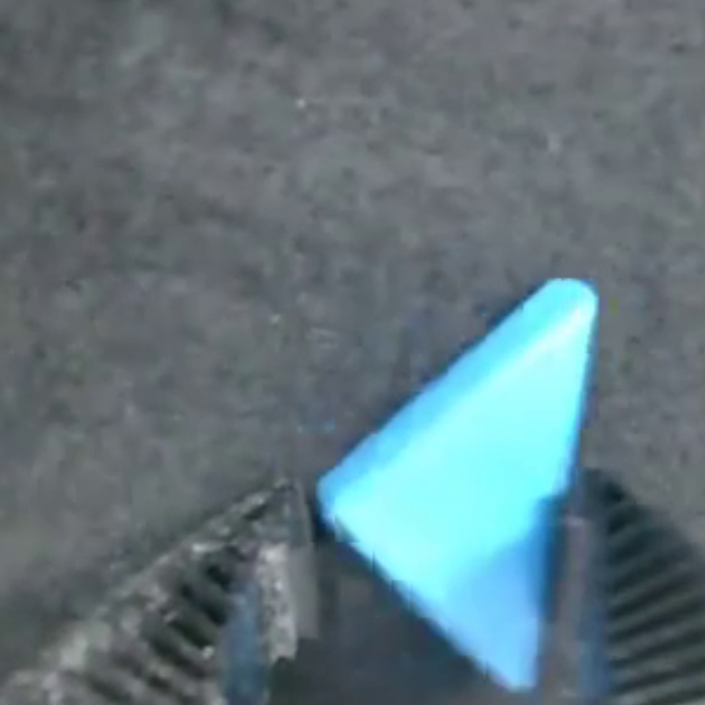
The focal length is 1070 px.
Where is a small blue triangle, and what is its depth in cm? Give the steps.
Position in the image: (468, 463)
Opposite edges: (357, 449), (568, 488)
Size in pixels = sqrt((568 - 357)^2 + (488 - 449)^2) = 215 px
Real size: about 2.4 cm
Depth = focal length * real size / size in pixels = 1070 * 2.4 / 215 = 11.9 cm
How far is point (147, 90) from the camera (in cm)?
10.2
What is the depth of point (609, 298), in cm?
12.1
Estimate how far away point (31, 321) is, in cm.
10.7
